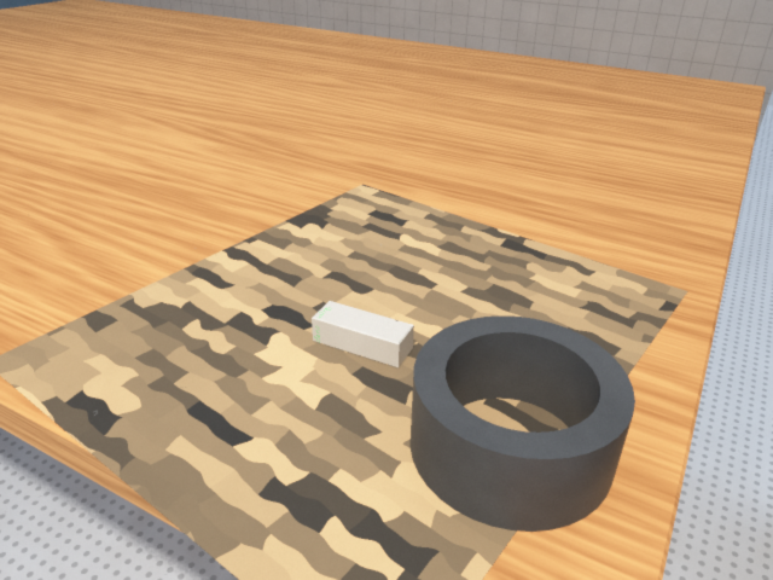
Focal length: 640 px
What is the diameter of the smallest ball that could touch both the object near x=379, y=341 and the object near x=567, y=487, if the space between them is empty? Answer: ~3.3 centimetres
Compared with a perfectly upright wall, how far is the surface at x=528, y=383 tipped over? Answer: ~0 degrees
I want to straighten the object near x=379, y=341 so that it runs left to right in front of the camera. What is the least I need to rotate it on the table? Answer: ~26 degrees
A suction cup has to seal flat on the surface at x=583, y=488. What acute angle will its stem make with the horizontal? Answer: ~0 degrees
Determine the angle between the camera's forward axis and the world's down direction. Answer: ~58 degrees
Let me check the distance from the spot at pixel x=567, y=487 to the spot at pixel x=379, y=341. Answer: ~14.9 centimetres
